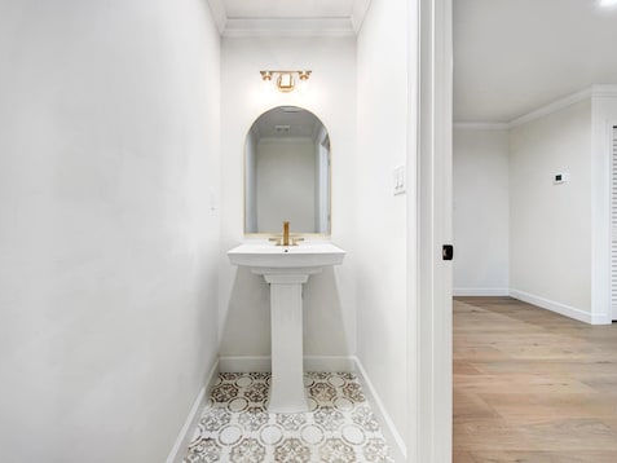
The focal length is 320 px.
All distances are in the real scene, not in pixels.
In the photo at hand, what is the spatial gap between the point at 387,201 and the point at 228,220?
1236mm

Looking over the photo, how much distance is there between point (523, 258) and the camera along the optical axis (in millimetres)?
4502

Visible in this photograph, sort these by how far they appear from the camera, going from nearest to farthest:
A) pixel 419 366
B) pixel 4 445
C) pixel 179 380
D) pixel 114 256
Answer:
pixel 4 445
pixel 114 256
pixel 419 366
pixel 179 380

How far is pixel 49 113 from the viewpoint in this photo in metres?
0.62

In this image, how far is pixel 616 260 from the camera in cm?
360

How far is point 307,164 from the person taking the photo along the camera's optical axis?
2436 mm

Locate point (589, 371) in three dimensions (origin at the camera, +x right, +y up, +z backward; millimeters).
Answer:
(2017, -1011, -2340)

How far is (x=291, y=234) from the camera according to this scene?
2.43 m

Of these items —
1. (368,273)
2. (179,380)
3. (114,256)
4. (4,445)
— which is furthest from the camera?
(368,273)

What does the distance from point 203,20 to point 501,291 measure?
4.98m

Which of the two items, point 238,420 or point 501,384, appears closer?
point 238,420

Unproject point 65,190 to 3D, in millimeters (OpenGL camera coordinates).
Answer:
(-522, 87, -670)

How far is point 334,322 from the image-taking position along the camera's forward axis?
7.68 ft

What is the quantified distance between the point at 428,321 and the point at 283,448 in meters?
0.96

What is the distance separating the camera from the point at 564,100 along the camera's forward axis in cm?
381

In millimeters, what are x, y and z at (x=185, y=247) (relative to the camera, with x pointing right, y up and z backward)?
(-587, -77, -1500)

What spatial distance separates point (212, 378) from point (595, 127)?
179 inches

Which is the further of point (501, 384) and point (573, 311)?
point (573, 311)

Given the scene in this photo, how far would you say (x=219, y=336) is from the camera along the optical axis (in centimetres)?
227

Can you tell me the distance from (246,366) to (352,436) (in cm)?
98

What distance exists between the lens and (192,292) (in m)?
1.61

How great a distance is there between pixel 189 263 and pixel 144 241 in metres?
0.52
